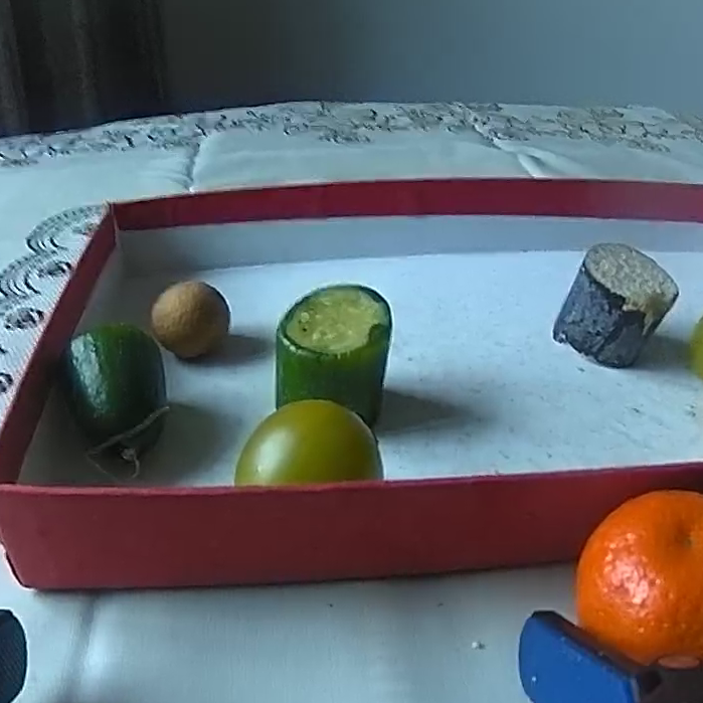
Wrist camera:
Operator: So to get the longan @ (192, 318) to the red tray @ (296, 531), are we moving it closer to the camera or farther from the camera?
Robot: closer
Operator: Is the dark green fruit @ (115, 383) too wide for fingers limited to a 2 in opening?
Robot: no
Operator: As the image shows it, is the dark green fruit @ (115, 383) left or right of the red tray @ (296, 531)?
Robot: left
Operator: If the dark green fruit @ (115, 383) had to go to where the longan @ (192, 318) is, what would the move be in the camera's left/right, up/down and forward/back directions?
Robot: right: 0.7 in / up: 1.0 in / forward: 1.7 in
Operator: The longan @ (192, 318) won't move. To reach it, does the red tray @ (296, 531) go up or down in the image?
Robot: up
